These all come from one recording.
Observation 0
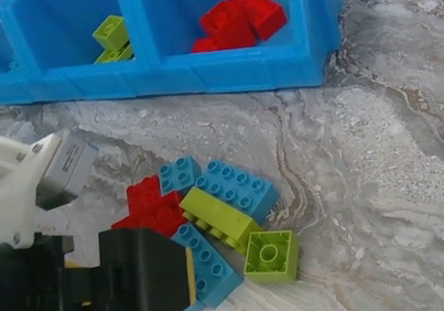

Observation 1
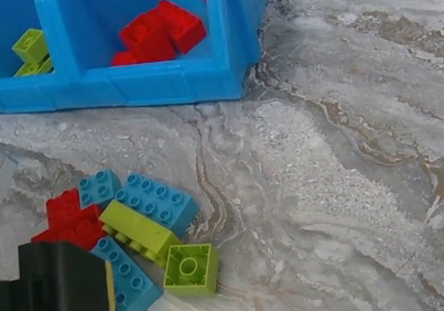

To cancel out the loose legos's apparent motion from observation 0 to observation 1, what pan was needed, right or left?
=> left
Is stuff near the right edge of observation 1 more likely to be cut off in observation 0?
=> yes
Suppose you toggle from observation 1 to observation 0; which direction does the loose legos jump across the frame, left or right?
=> right
